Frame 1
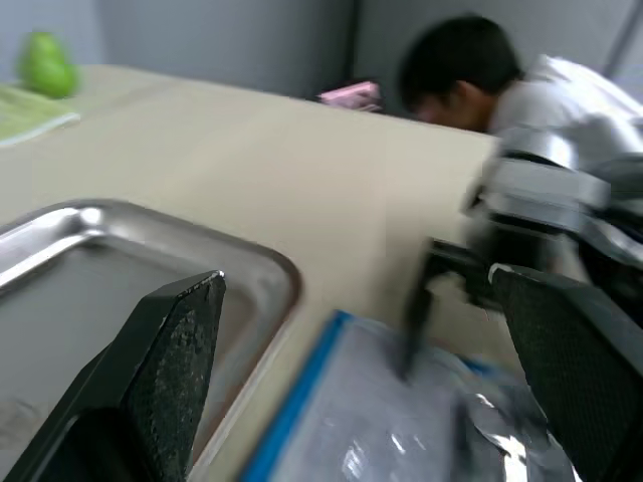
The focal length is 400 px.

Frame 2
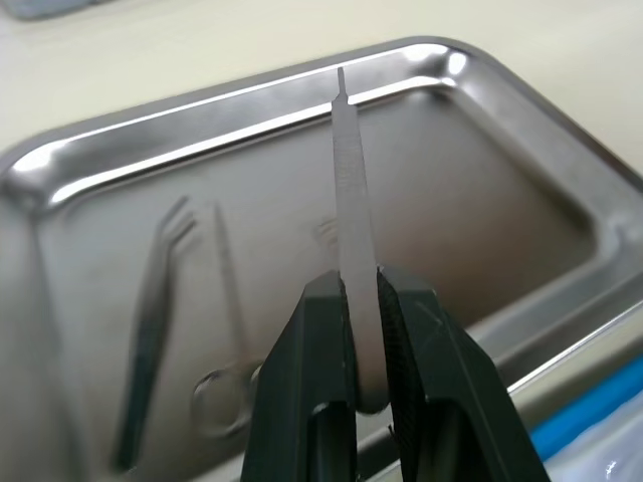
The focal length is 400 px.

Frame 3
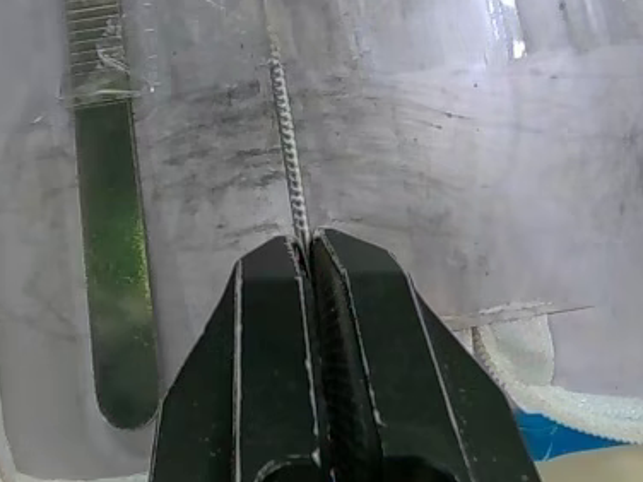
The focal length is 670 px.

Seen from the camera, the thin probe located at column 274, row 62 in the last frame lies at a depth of 117 mm.
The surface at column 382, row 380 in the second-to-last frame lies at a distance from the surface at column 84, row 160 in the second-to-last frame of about 215 mm.
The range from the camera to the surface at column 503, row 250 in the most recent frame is 117 mm.
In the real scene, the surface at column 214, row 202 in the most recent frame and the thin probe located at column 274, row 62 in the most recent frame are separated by 28 mm, point to point.
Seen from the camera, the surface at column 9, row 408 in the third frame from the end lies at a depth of 194 mm.
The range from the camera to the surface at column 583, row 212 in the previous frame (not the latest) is 225 mm.
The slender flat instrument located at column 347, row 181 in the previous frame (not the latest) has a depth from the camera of 112 mm.
